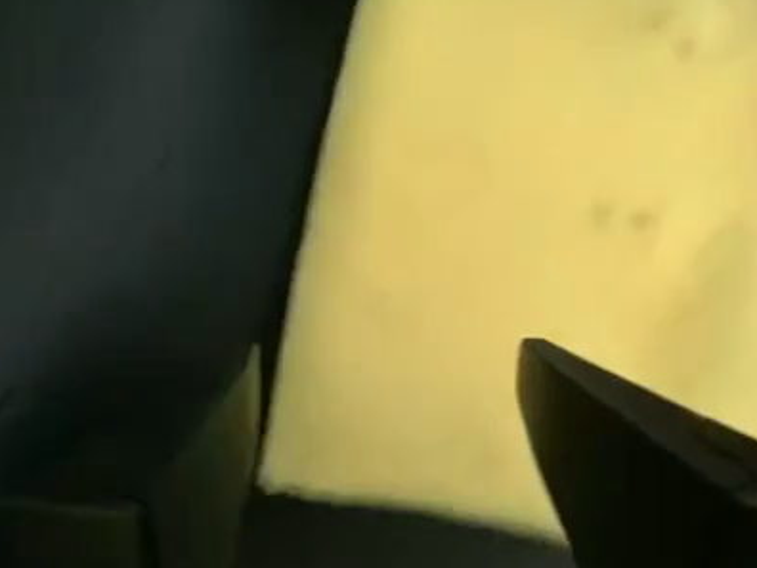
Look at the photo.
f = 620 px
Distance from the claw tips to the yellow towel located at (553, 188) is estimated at four inches.
